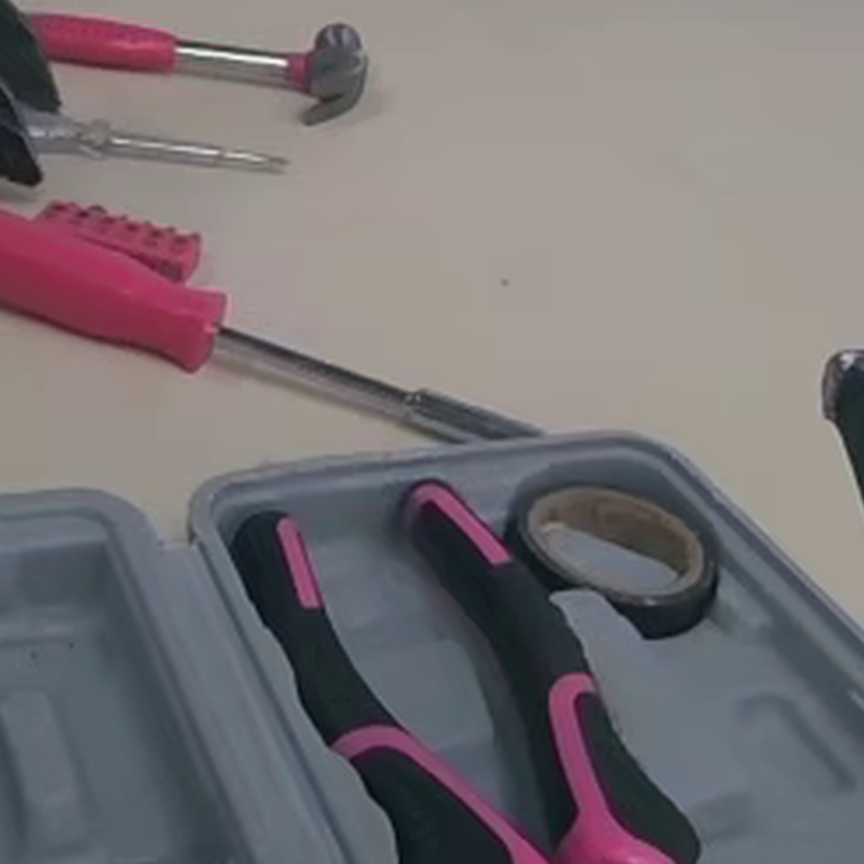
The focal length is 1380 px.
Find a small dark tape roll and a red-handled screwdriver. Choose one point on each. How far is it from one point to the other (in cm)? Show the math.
Small dark tape roll: at (631, 522), depth ≈ 29.6 cm
Red-handled screwdriver: at (8, 260), depth ≈ 36.0 cm
Gap across the image ≈ 15.7 cm
Depth gap = 36.0 - 29.6 = 6.4 cm
Straight-line distance = √(gap across the image² + depth gap²) = √(15.7² + 6.4²) = 17.0 cm
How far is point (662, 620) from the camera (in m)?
0.27
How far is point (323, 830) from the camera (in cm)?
20.9
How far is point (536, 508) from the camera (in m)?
0.29
